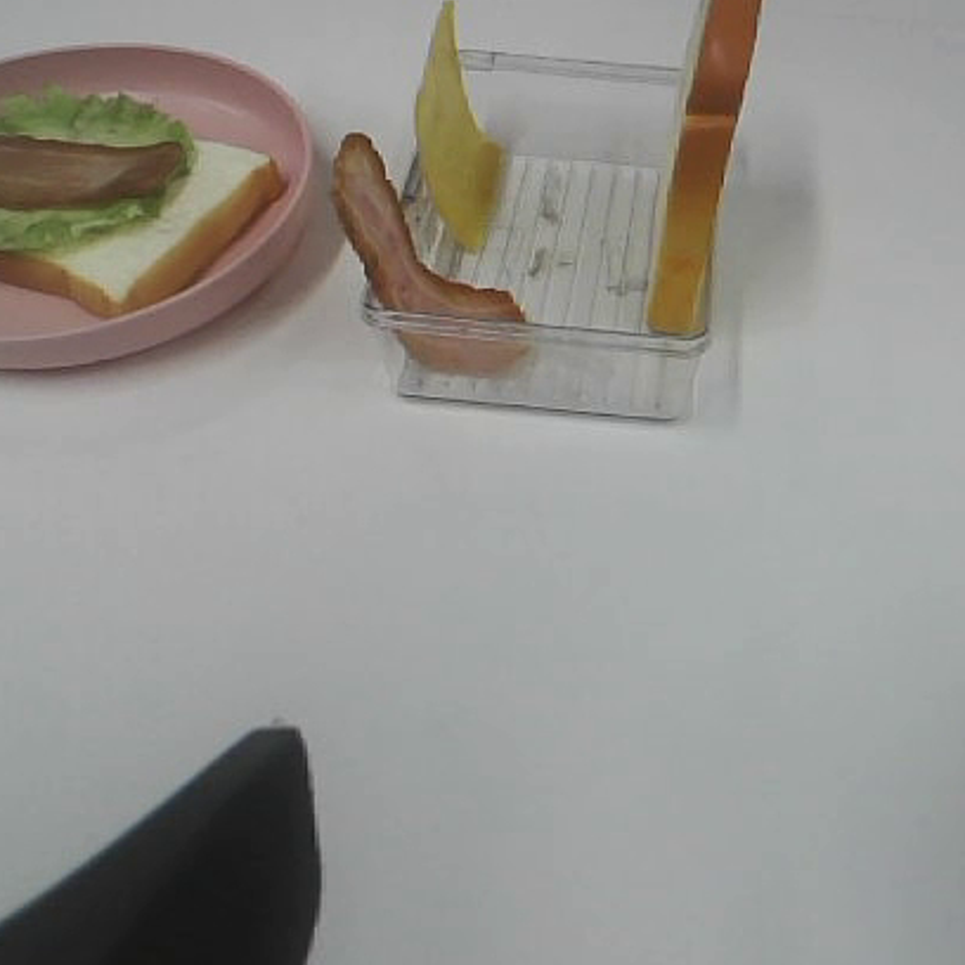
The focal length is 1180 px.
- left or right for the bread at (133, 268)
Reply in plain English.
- Should be left.
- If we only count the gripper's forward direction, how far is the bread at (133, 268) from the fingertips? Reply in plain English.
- 38.3 centimetres from the fingertips.
